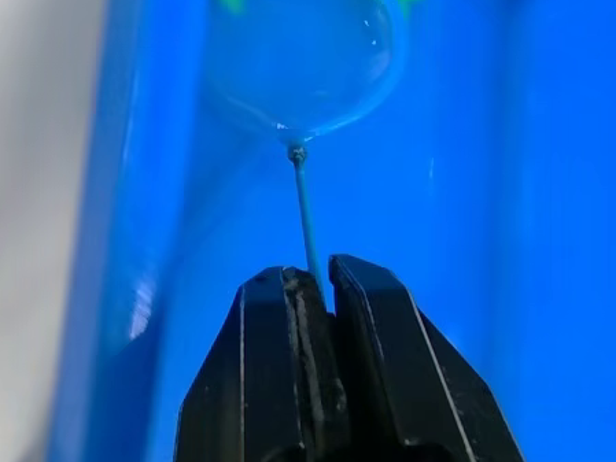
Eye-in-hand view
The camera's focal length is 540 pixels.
Prompt: Given pixel column 292, row 278 and pixel column 398, row 11, return the one closer to the camera. Answer in a sentence.
Response: Comparing pixel column 292, row 278 and pixel column 398, row 11, the smaller distance from the camera belongs to pixel column 292, row 278.

Prompt: Please compute the straight-line distance between pixel column 515, row 25 and pixel column 338, row 385. Answer in a sentence.
Response: Taking depth into account, pixel column 515, row 25 and pixel column 338, row 385 are 20.1 centimeters apart.

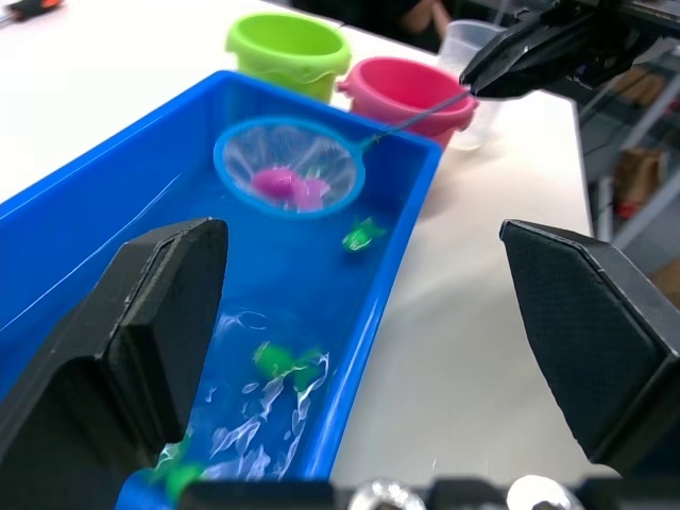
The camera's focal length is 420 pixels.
Prompt: Given pixel column 612, row 288 and pixel column 272, row 439, return the one closer to the camera. Answer in a sentence.
Response: Comparing pixel column 612, row 288 and pixel column 272, row 439, the smaller distance from the camera belongs to pixel column 612, row 288.

Prompt: Please compute the straight-line distance between pixel column 626, row 235 and pixel column 272, row 439. Answer in a sentence.
Response: Taking depth into account, pixel column 626, row 235 and pixel column 272, row 439 are 139.3 centimeters apart.

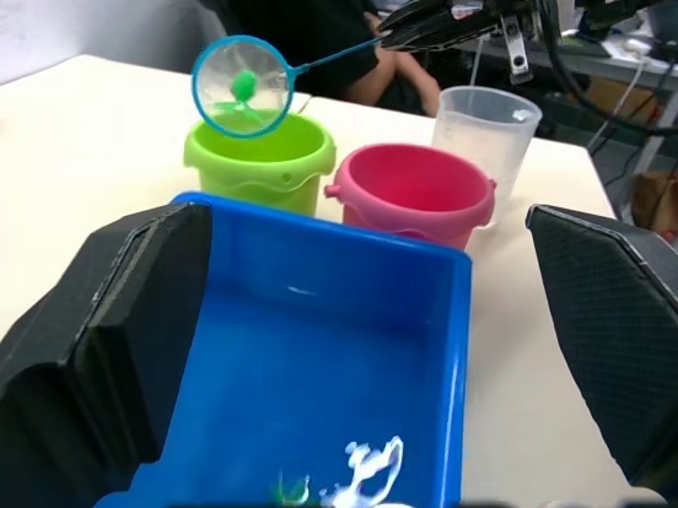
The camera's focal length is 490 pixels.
Prompt: Given pixel column 326, row 490 and pixel column 661, row 409, return the one closer to the camera. Answer in a sentence.
Response: Comparing pixel column 326, row 490 and pixel column 661, row 409, the smaller distance from the camera belongs to pixel column 661, row 409.

Prompt: Please compute the straight-line distance between pixel column 394, row 171 and pixel column 326, row 490. Answer in a sentence.
Response: Taking depth into account, pixel column 394, row 171 and pixel column 326, row 490 are 23.2 centimeters apart.

